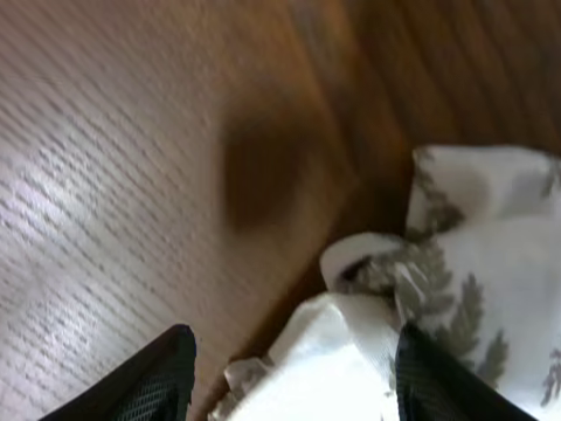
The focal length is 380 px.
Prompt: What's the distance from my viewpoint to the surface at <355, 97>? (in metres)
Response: It's roughly 0.119 metres from the lens.

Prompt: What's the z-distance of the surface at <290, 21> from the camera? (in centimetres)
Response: The camera is 10.9 centimetres from the surface at <290, 21>.

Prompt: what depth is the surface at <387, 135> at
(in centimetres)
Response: Depth: 12.4 centimetres.

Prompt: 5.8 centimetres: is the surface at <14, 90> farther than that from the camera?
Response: Yep

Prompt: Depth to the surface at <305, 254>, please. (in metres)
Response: That's 0.133 metres.

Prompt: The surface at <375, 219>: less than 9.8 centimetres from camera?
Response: Nope

